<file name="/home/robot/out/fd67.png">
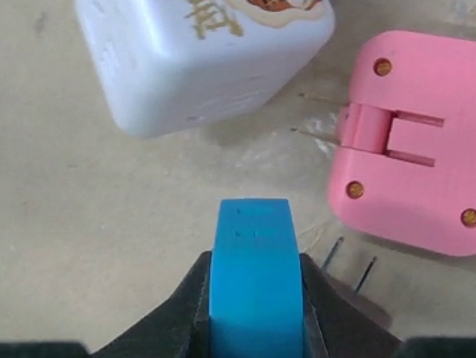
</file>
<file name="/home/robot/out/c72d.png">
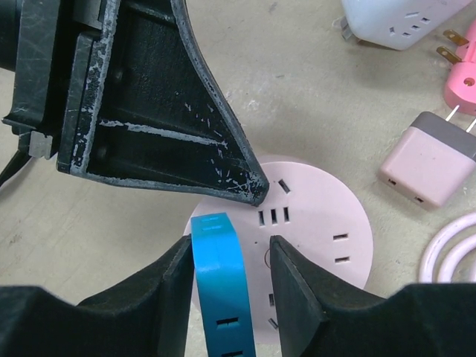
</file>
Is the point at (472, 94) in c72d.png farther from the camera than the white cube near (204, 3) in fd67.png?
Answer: yes
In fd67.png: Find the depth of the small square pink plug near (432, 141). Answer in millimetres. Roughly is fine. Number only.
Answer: 172
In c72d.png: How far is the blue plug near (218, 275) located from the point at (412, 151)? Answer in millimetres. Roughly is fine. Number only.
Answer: 143
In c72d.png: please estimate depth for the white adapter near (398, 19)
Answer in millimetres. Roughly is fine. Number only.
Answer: 187
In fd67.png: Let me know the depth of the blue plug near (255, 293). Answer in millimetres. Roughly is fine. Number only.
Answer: 99
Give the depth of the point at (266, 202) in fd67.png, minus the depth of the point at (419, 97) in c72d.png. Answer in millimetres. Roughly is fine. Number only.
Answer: -81
